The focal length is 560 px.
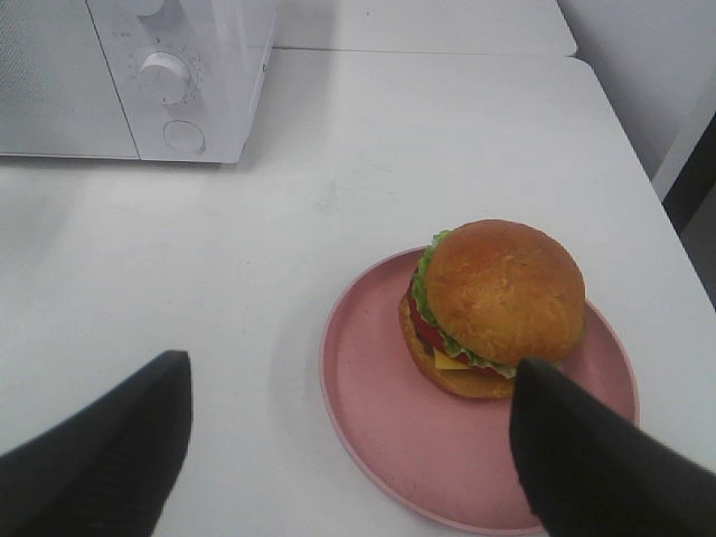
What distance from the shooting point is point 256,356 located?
39.1 centimetres

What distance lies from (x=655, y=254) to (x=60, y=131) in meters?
0.516

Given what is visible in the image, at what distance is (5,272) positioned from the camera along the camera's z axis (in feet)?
1.467

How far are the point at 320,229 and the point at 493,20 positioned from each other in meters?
0.430

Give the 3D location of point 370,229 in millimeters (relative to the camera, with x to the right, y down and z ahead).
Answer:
(10, -15, 477)

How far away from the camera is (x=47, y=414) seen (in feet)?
1.204

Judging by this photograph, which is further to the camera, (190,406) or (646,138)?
(646,138)

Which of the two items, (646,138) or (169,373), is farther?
(646,138)

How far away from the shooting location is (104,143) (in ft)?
1.655

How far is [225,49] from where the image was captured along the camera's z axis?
0.451 m

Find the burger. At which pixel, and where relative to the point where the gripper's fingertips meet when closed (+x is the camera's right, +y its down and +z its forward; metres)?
(498, 308), offset (0.078, 0.003, 0.192)

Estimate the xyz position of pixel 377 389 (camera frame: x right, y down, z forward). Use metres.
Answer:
(0.012, 0.093, 0.367)

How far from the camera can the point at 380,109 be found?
59.9 cm

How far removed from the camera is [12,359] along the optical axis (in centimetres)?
39.5

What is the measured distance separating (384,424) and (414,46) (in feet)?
1.616

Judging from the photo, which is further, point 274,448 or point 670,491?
point 274,448

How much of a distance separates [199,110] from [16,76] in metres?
0.146

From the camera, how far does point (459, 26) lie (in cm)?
72.1
